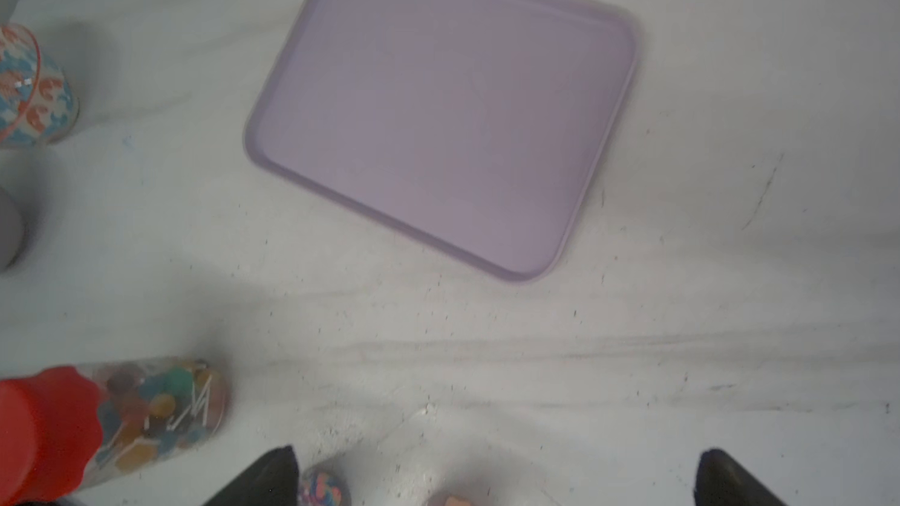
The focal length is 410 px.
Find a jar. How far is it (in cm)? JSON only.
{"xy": [57, 430], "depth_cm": 23.0}
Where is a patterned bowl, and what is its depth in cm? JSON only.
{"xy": [25, 92], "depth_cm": 38.2}
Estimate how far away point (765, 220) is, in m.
0.29
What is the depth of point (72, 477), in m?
0.24
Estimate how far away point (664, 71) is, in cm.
32.2
